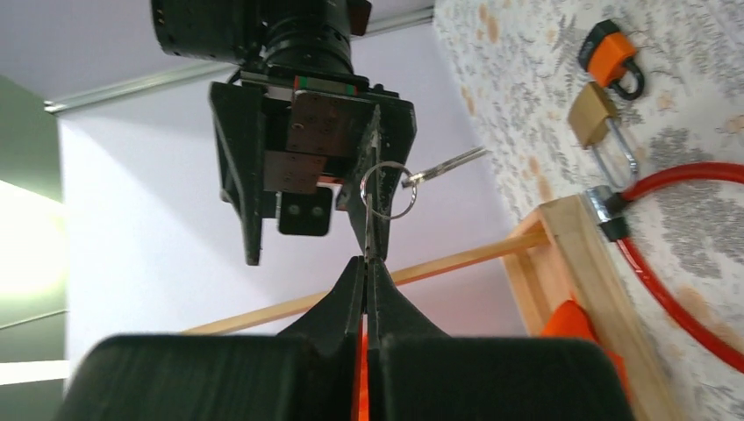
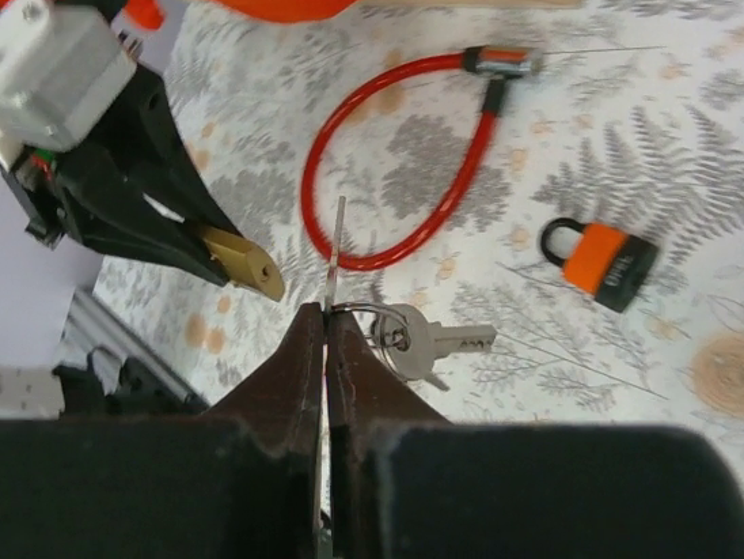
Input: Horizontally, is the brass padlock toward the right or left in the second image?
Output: left
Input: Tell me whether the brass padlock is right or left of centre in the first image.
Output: right
